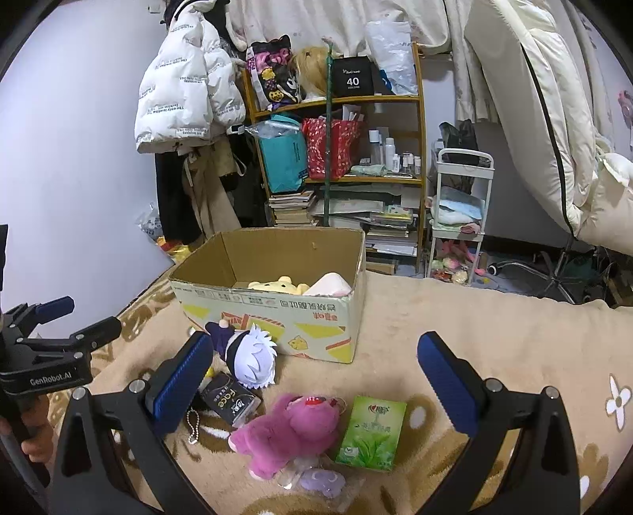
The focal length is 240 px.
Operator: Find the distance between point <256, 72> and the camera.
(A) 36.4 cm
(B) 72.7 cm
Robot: (B)
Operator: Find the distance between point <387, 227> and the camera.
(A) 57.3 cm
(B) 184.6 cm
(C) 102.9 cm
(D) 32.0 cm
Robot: (C)
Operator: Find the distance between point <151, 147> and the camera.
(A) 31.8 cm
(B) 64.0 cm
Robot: (B)
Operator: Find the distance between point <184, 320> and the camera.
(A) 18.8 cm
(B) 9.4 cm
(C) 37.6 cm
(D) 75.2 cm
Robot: (C)
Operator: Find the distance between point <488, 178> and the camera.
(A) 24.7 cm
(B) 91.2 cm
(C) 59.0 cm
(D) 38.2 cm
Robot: (C)
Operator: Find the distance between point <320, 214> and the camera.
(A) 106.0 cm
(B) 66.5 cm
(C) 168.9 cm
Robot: (A)
